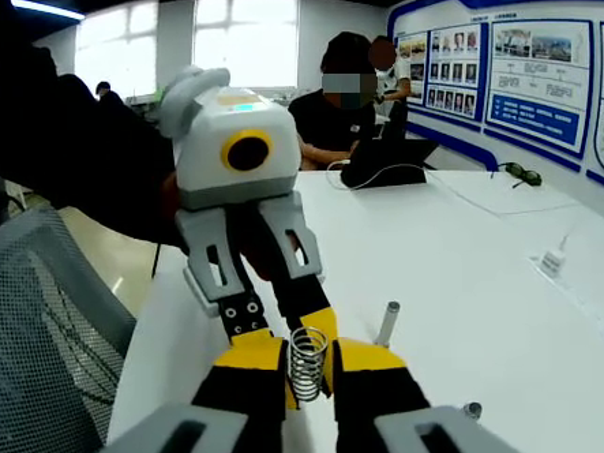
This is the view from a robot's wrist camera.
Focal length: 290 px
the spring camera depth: 0.1 m.
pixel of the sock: Not found.
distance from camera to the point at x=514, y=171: 0.8 m.
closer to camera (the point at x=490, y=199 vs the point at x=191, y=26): The point at x=490, y=199.
